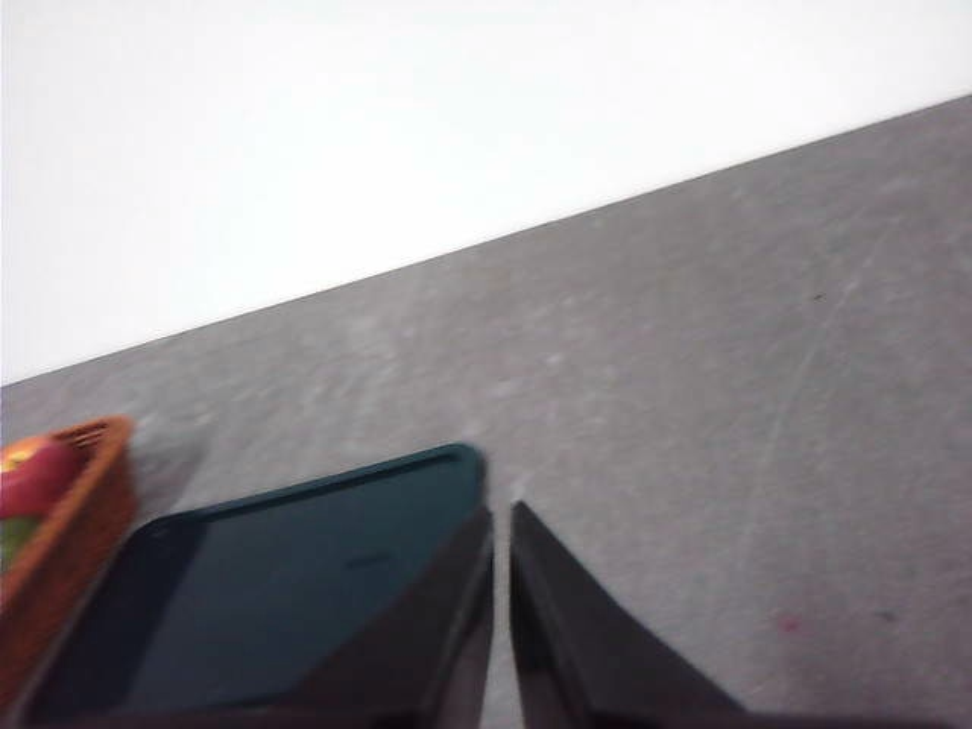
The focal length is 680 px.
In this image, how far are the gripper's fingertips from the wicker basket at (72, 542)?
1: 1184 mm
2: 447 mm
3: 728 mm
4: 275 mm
2
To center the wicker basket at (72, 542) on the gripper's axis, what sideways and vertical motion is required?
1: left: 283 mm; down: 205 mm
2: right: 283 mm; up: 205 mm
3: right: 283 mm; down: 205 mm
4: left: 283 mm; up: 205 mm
1
